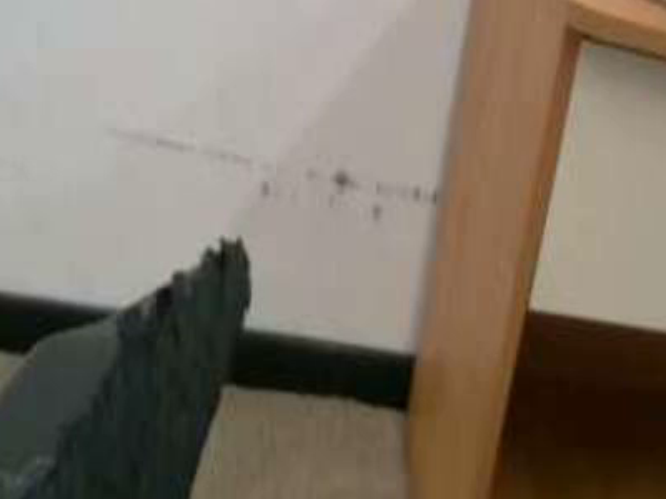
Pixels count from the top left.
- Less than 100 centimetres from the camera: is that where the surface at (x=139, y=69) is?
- yes
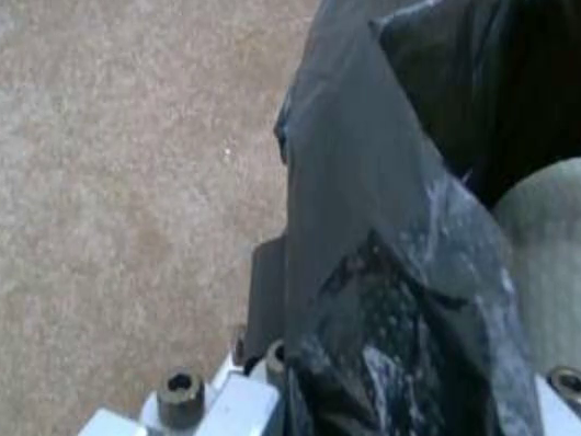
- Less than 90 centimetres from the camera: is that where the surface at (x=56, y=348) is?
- yes
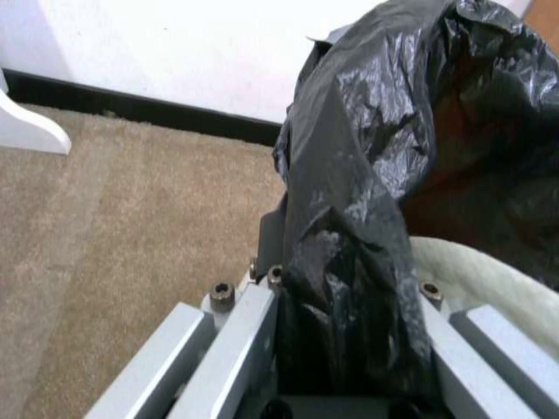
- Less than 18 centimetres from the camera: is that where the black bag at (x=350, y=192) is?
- yes
